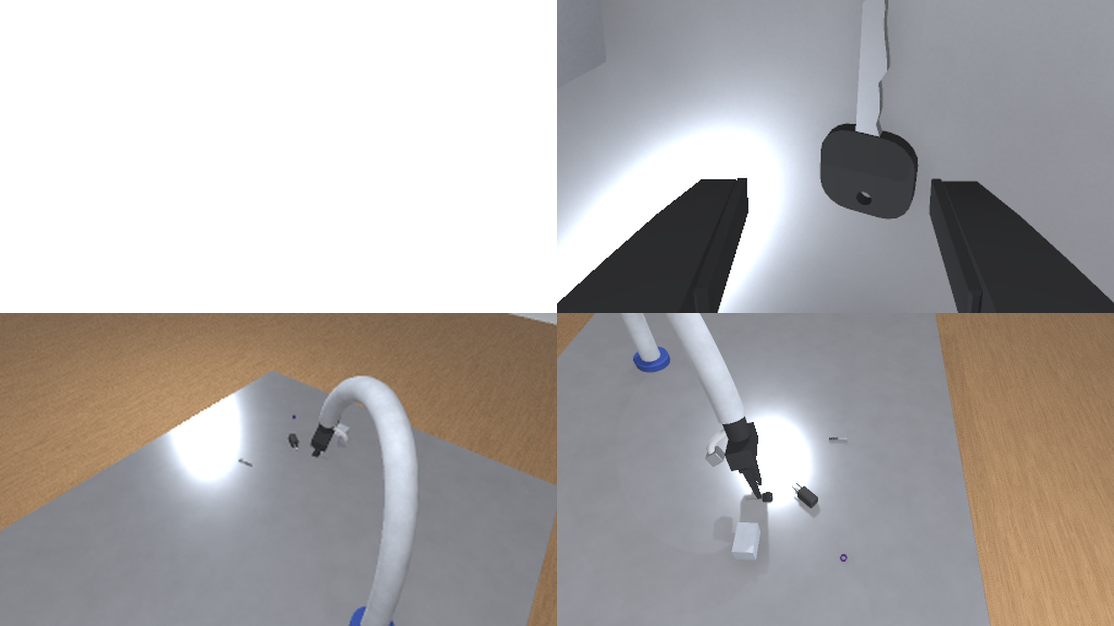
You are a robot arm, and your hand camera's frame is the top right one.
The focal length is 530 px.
the key @ 865,141 left-right offset from the jaws (cm; positive means right): 0.6
gripper advance to level with the key @ 865,141 (cm): 2.2
